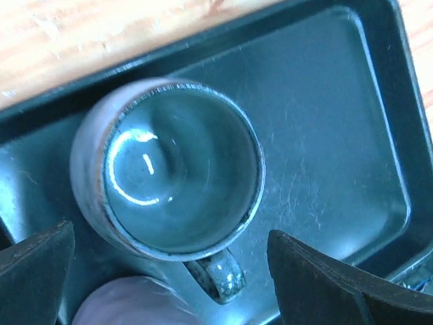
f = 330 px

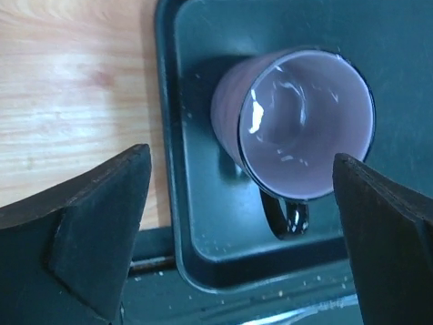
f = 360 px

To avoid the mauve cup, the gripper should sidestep left.
